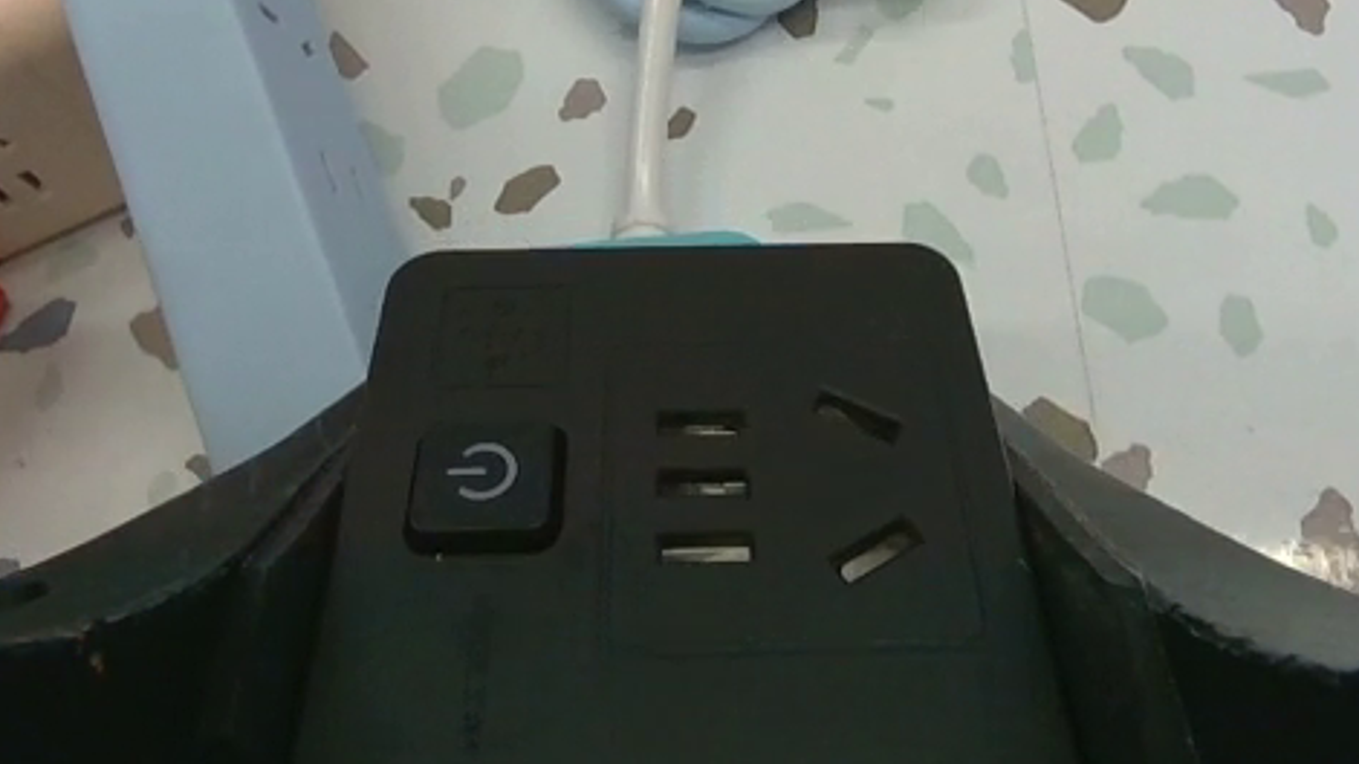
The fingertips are 0.038 m off the work surface.
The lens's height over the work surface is 0.181 m.
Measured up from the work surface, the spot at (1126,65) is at 0.000 m.
